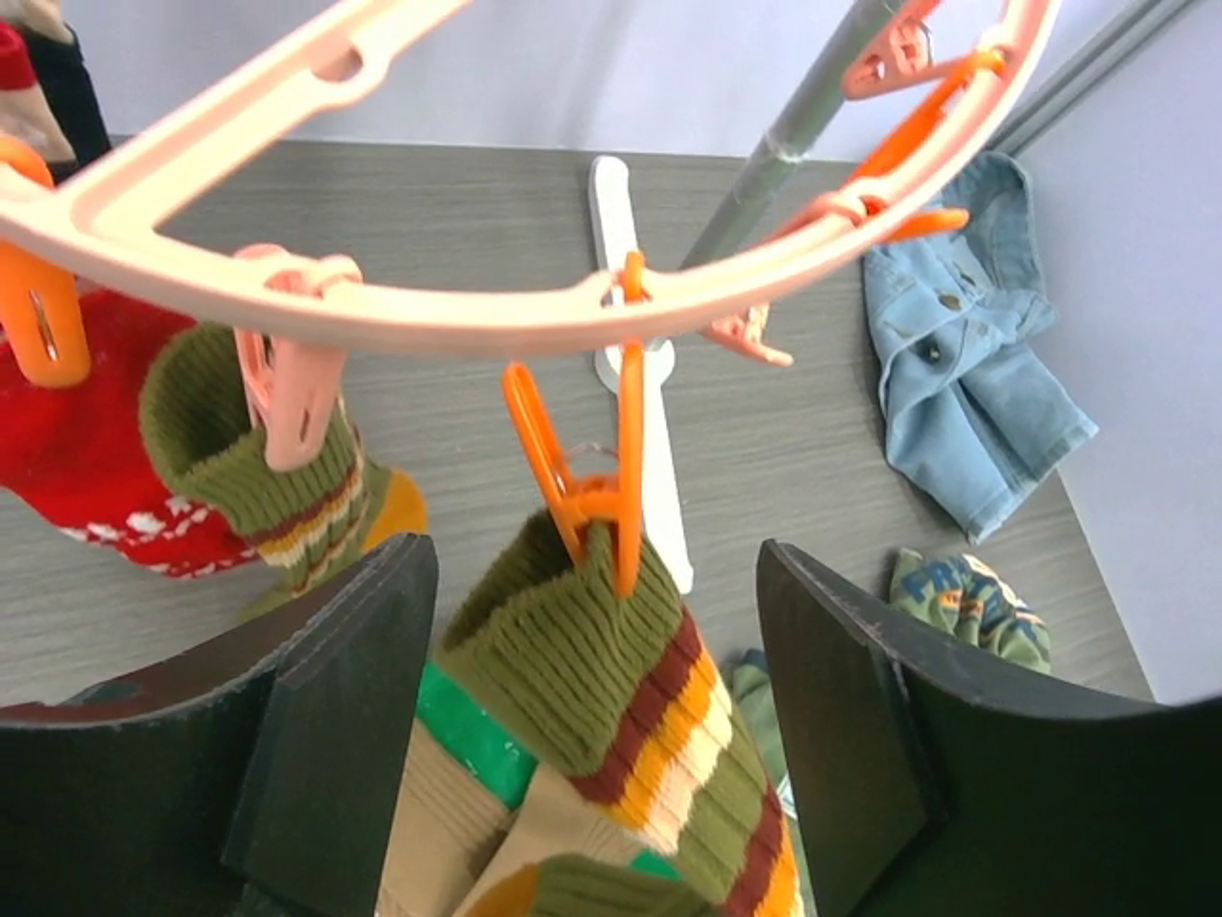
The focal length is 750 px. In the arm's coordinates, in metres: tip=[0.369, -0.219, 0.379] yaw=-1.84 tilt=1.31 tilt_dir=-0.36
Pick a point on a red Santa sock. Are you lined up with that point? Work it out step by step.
Red Santa sock: at (73, 459)
Going straight down, the gripper lands at: (576, 570)
Offset right in the image: about -0.125 m
Offset up in the image: about 0.044 m
Image right, in the arm's axes = (cos(yaw), sin(yaw)) = (cos(-1.84), sin(-1.84)) = (-0.266, -0.964)
Image up, in the arm's axes = (-sin(yaw), cos(yaw)) = (0.964, -0.266)
Move = offset right * image right + offset up * image up = -0.125 * (-0.266, -0.964) + 0.044 * (0.964, -0.266) = (0.076, 0.109) m
Goal = tip + move = (0.369, -0.219) + (0.076, 0.109) = (0.445, -0.110) m
Distance to move = sqrt(0.076^2 + 0.109^2) = 0.133 m
Lined up (within 0.02 m)? 0.133 >= 0.02, so no
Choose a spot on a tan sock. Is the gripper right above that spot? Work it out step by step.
Tan sock: at (451, 822)
Going straight down, the gripper lands at: (576, 570)
Offset right in the image: about 0.032 m (measured parallel to the ground, though from here the point appears left of the landing spot)
Offset up in the image: about -0.060 m
Image right, in the arm's axes = (cos(yaw), sin(yaw)) = (cos(-1.84), sin(-1.84)) = (-0.266, -0.964)
Image up, in the arm's axes = (-sin(yaw), cos(yaw)) = (0.964, -0.266)
Move = offset right * image right + offset up * image up = 0.032 * (-0.266, -0.964) + (-0.060) * (0.964, -0.266) = (-0.066, -0.015) m
Goal = tip + move = (0.369, -0.219) + (-0.066, -0.015) = (0.303, -0.234) m
Distance to move = sqrt((-0.066)^2 + (-0.015)^2) = 0.068 m
Lined up (within 0.02 m)? 0.068 >= 0.02, so no
